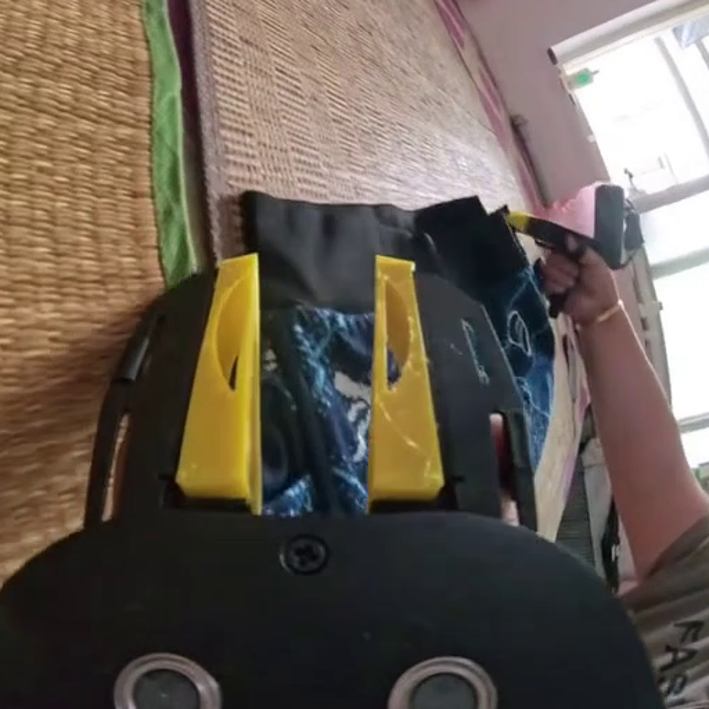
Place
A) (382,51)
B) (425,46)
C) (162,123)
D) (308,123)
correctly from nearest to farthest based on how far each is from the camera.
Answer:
1. (162,123)
2. (308,123)
3. (382,51)
4. (425,46)

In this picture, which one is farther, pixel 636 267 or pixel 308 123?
pixel 636 267

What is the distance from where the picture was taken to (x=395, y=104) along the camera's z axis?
1.616 ft

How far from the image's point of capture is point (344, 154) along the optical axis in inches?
14.16

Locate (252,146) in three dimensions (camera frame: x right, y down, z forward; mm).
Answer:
(-76, -155, 257)

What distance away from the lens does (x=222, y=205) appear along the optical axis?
9.07 inches

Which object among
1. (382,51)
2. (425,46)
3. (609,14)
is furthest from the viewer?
(609,14)

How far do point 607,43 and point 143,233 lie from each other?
8.116 feet

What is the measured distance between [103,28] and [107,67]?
0.032 m

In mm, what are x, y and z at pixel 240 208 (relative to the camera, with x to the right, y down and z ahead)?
(-78, -97, 243)

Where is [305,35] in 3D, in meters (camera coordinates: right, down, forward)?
(-0.050, -0.353, 0.334)

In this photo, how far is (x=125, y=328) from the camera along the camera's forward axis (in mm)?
170

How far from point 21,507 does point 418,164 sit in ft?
1.880

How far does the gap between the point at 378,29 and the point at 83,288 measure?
0.660m

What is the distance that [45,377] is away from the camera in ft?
0.457

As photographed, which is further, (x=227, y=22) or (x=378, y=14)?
(x=378, y=14)

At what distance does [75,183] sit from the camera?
0.487 feet

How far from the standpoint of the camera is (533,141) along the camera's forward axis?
5.669 ft

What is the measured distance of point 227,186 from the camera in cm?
23.5

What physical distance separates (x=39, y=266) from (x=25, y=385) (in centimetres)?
5.4

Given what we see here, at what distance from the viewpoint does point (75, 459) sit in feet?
0.487

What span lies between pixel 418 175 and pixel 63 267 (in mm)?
480

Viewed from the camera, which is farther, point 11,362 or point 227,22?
point 227,22
